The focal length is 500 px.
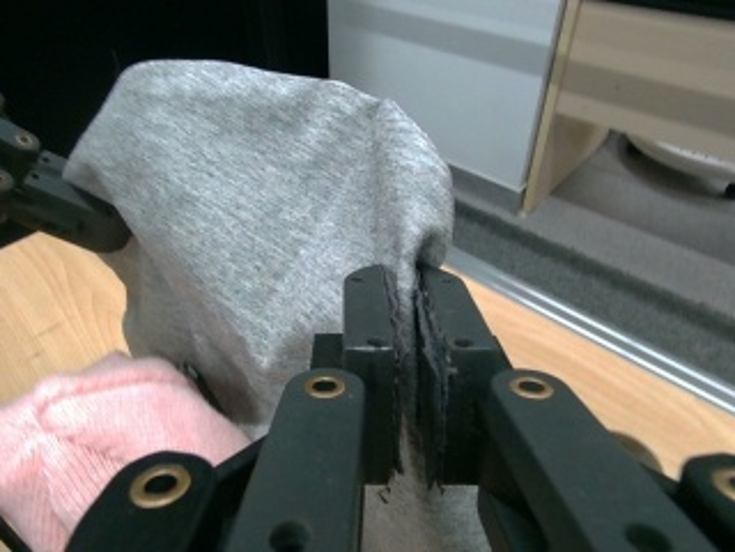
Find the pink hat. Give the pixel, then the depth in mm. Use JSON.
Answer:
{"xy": [79, 438], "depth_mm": 129}

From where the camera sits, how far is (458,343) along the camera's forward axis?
3.12 inches

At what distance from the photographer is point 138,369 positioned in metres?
0.151

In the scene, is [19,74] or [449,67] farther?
[449,67]

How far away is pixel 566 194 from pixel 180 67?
1.556 m

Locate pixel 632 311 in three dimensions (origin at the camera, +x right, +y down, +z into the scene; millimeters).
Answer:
(634, 85, 1202)

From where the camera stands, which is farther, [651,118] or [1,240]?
[1,240]

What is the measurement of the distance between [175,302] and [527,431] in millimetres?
156

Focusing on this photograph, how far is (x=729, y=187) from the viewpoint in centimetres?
155.0

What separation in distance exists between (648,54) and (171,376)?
1254mm

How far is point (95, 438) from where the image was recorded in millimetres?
130

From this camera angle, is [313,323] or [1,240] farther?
[1,240]

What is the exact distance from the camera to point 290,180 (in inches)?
6.42

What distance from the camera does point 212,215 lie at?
0.165m

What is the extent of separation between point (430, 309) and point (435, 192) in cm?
4.0

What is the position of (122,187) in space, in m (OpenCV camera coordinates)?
(-0.088, -0.032, 0.177)

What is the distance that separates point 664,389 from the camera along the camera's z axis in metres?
0.362

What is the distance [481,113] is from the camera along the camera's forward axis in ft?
4.594
